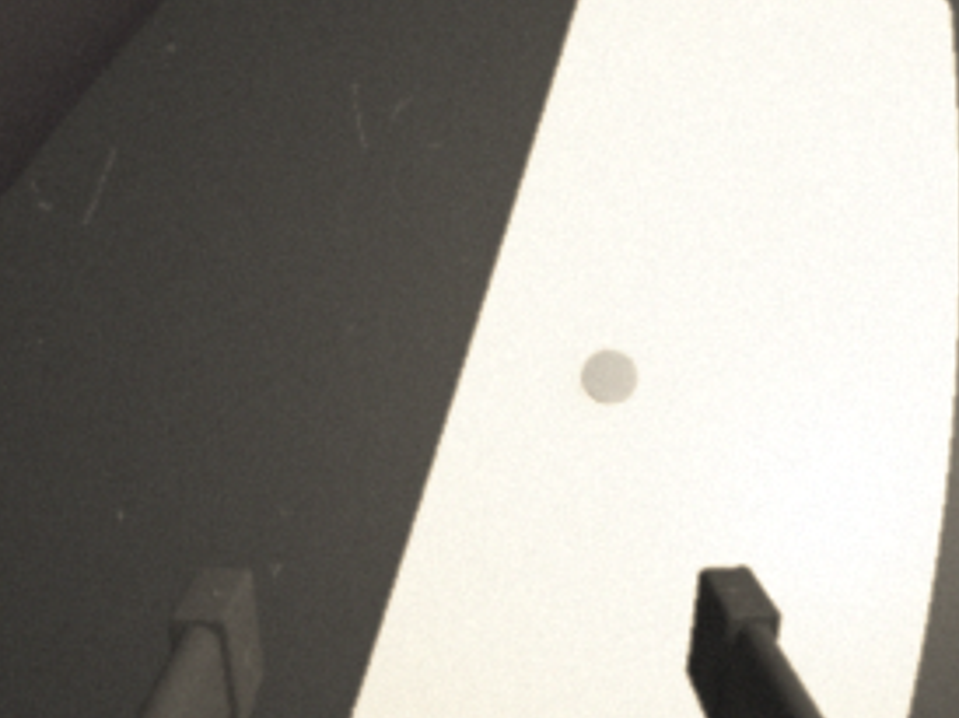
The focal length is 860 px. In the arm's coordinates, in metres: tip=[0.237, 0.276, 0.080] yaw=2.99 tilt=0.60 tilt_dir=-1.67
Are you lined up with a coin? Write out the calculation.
Coin: pixel (610, 376)
Going straight down, the gripper lands at: (480, 656)
Offset right in the image ≈ 0.052 m
Offset up in the image ≈ 0.108 m
Image right, in the arm's axes = (cos(yaw), sin(yaw)) = (cos(2.99), sin(2.99)) = (-0.989, 0.151)
Image up, in the arm's axes = (-sin(yaw), cos(yaw)) = (-0.151, -0.989)
Move = offset right · image right + offset up · image up = 0.052 · (-0.989, 0.151) + 0.108 · (-0.151, -0.989) = (-0.068, -0.099) m
New position = tip + move = (0.237, 0.276) + (-0.068, -0.099) = (0.169, 0.177) m
Distance to move = √((-0.068)² + (-0.099)²) = 0.120 m
Lined up (within 0.02 m)? 0.120 ≥ 0.02, so no
